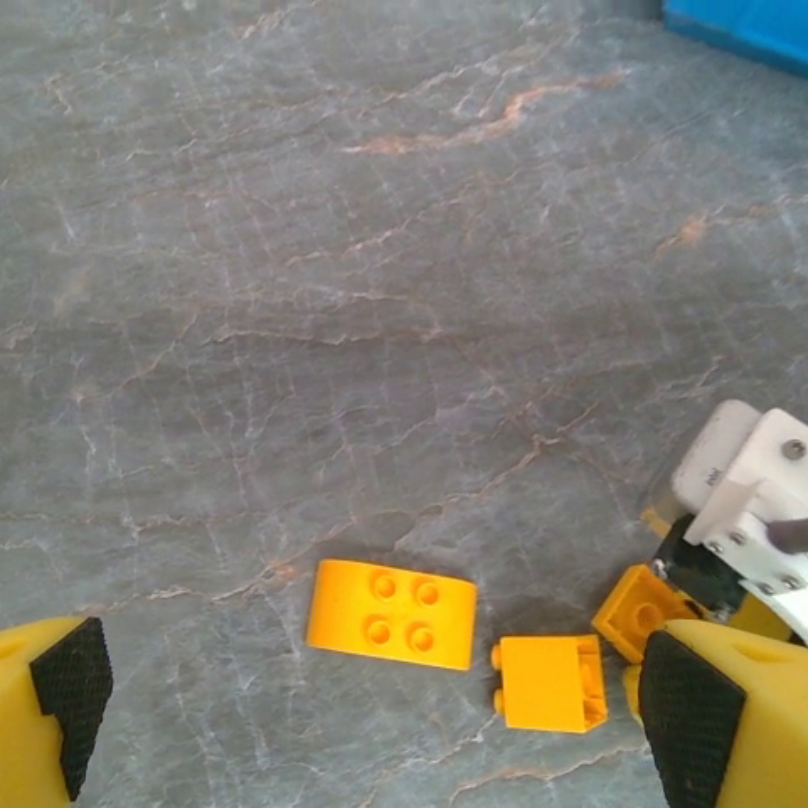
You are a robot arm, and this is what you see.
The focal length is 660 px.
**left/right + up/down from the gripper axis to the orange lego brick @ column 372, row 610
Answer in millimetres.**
left by 1 millimetre; down by 98 millimetres

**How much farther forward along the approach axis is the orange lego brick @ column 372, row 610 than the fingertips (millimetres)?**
114 millimetres

